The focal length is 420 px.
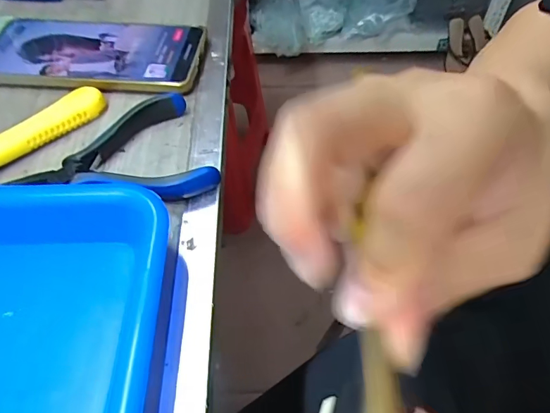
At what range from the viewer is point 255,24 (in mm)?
1421

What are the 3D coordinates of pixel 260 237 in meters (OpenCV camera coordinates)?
(-0.039, 0.081, 1.103)

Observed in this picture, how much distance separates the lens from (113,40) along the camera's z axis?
0.33 m

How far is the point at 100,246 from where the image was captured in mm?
210

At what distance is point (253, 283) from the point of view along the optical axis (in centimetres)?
115.3

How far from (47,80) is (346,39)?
1.24 metres

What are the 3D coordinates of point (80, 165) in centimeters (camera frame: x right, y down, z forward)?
(-11.5, -2.4, 24.9)

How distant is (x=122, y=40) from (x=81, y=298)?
212 millimetres

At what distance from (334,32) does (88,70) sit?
3.936 ft

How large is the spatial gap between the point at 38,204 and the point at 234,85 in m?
0.96

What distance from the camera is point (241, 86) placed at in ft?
3.69

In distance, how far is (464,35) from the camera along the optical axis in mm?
1353

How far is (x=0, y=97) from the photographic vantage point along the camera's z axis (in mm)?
301

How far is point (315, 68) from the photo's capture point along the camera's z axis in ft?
4.73

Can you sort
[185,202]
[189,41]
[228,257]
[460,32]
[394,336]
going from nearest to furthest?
[394,336] → [185,202] → [189,41] → [228,257] → [460,32]

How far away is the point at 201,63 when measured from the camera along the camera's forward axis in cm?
31.7

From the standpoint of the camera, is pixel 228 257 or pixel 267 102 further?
pixel 267 102

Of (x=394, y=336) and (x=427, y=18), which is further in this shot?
(x=427, y=18)

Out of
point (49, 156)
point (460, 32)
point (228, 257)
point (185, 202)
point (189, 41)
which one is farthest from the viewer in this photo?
point (460, 32)

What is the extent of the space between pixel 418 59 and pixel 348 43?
0.26m

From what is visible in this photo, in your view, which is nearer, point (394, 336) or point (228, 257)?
point (394, 336)

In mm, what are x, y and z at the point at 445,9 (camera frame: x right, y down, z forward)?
(550, -635, 1342)

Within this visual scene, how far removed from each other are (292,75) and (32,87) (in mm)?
1207
